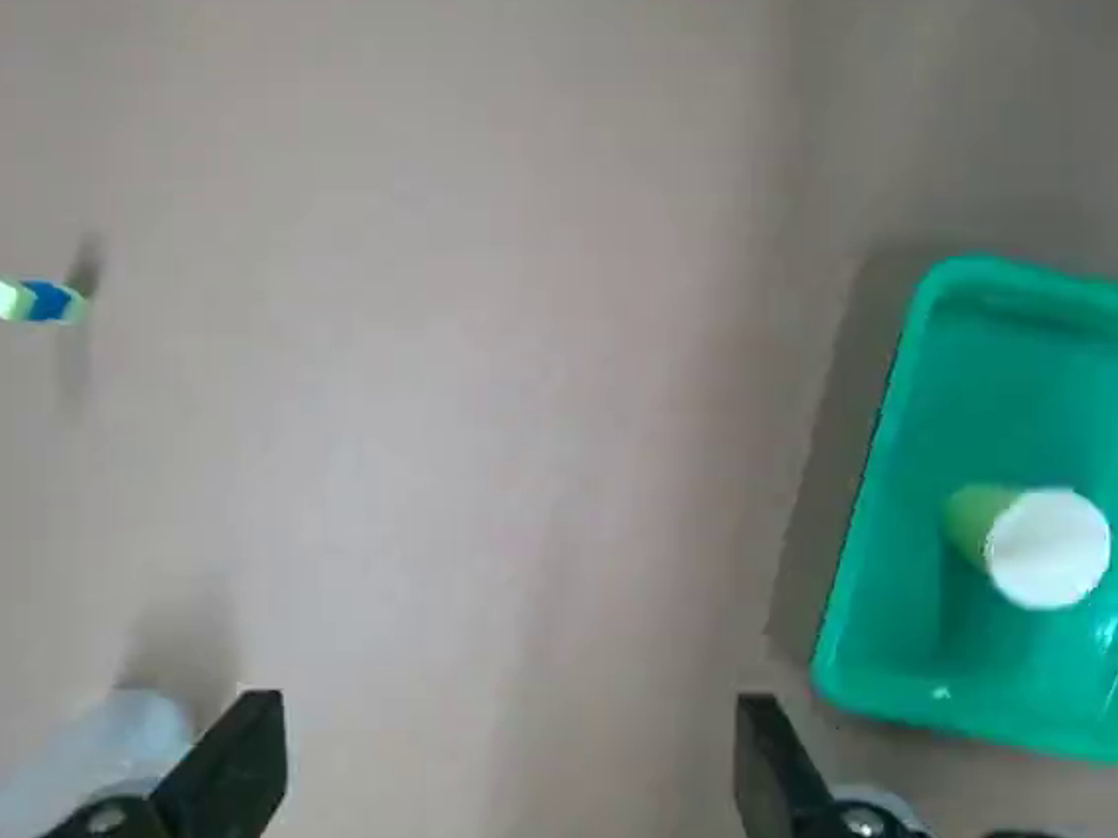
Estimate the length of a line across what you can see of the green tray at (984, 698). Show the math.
True size ≈ 33.7 cm
Edge pixels: (982, 741), (1079, 277)
Size in pixels = √((1079 − 982)² + (741 − 277)²) = 474 px
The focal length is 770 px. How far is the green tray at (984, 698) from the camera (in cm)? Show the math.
Depth = focal length × true size / size in pixels = 770 × 33.7 / 474 = 54.7 cm
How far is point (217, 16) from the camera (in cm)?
53.4
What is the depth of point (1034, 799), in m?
0.596
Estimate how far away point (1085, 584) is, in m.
0.469
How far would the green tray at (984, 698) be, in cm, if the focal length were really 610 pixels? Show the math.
Depth = focal length × true size / size in pixels = 610 × 33.7 / 474 = 43.4 cm
